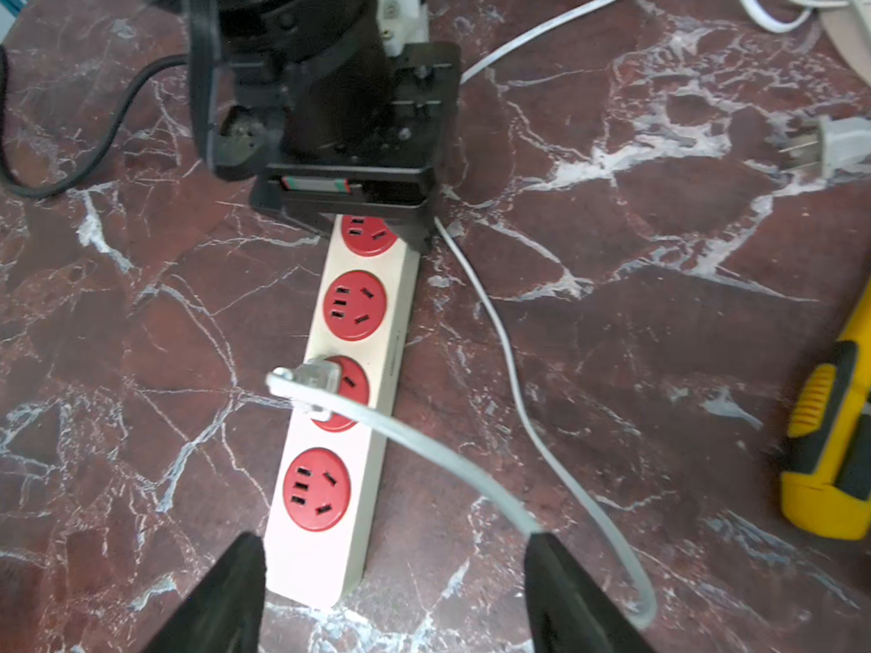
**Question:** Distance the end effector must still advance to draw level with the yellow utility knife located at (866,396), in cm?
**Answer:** 9.0 centimeters

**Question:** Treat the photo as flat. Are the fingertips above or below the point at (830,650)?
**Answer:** above

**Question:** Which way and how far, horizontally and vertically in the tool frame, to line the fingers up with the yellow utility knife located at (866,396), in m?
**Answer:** 0.204 meters right, then 0.026 meters down

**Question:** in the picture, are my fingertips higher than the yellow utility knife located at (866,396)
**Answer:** no

